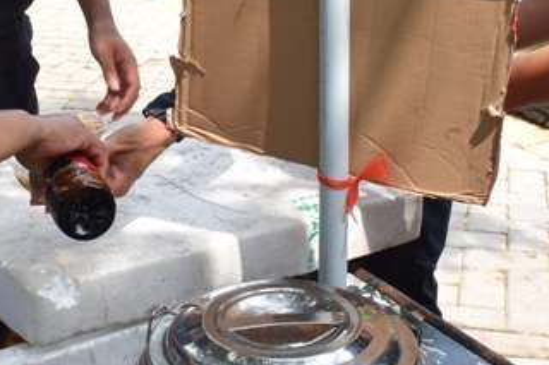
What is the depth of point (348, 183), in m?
1.668
